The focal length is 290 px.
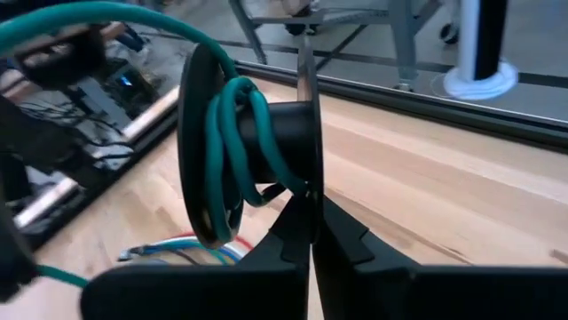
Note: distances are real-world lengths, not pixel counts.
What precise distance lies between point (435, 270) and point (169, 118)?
63.6cm

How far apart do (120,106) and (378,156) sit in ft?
8.16

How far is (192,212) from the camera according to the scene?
0.09 m

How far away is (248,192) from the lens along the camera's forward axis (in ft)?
0.34

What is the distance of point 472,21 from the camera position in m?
1.18

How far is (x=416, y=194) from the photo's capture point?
0.985 ft

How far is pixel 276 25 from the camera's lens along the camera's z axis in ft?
9.71

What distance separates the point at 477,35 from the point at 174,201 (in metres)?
1.38

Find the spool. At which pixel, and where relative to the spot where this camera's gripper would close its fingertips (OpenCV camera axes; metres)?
(253, 147), offset (-0.021, -0.022, -0.007)

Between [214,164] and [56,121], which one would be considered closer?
[214,164]

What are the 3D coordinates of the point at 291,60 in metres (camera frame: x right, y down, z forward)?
(0.070, -0.782, 2.326)

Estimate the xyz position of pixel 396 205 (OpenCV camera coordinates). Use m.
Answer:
(0.119, 0.050, 0.300)

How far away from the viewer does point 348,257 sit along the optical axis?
0.203 feet

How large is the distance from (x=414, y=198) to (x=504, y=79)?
140.4 cm

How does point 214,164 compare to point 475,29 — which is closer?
point 214,164

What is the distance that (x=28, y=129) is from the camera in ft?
1.40

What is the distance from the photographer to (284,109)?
10.6cm

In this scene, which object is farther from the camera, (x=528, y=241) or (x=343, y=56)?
(x=343, y=56)
